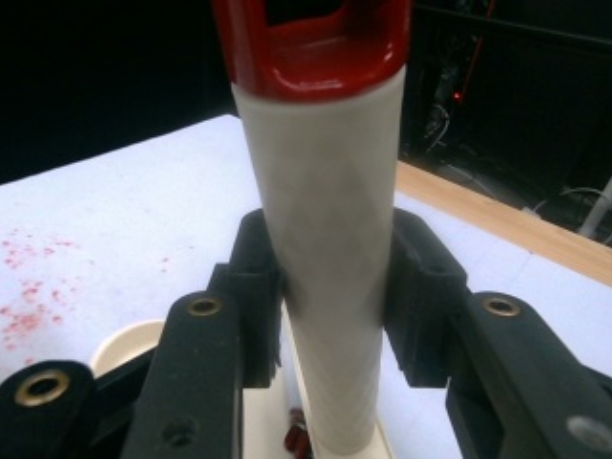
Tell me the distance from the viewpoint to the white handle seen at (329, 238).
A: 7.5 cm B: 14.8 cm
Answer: A
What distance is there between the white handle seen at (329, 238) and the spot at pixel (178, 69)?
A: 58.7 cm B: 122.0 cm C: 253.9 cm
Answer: B
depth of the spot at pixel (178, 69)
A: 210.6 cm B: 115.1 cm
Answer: B
